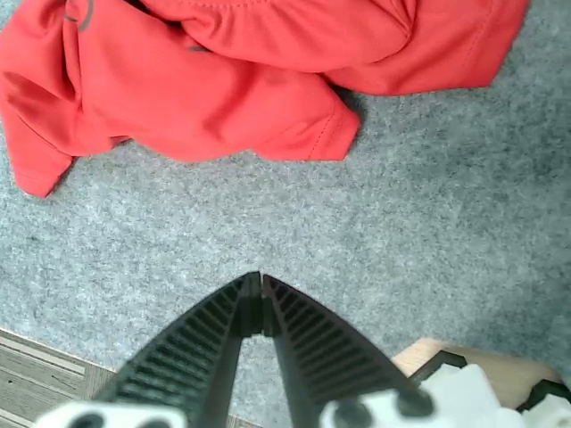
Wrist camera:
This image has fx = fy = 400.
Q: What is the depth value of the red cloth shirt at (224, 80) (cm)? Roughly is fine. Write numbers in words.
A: nineteen centimetres
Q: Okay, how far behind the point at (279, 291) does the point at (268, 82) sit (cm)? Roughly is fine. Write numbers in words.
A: eight centimetres
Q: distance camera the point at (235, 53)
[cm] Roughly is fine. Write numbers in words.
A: nineteen centimetres
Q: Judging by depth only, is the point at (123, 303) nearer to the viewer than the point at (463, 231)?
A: no
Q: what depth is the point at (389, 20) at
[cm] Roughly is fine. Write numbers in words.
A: eighteen centimetres
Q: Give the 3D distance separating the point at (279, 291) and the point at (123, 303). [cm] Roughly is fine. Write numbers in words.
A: eighteen centimetres
